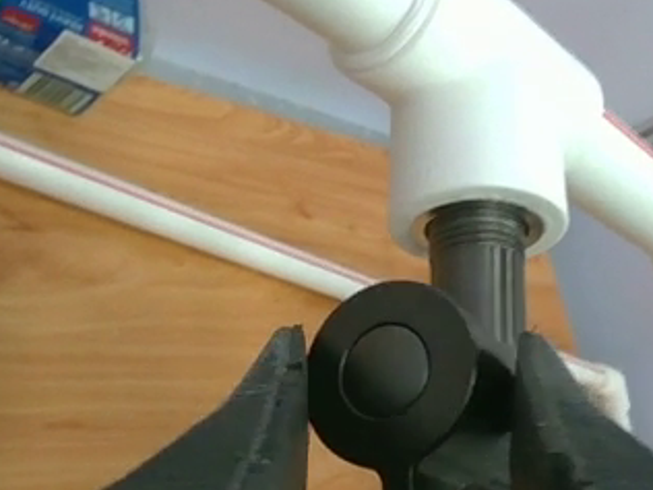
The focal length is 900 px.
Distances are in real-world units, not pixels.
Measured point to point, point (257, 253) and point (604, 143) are 0.480 m apart.
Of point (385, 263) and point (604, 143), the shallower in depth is point (604, 143).
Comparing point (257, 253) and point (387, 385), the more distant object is point (257, 253).
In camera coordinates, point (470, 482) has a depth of 0.140 m.
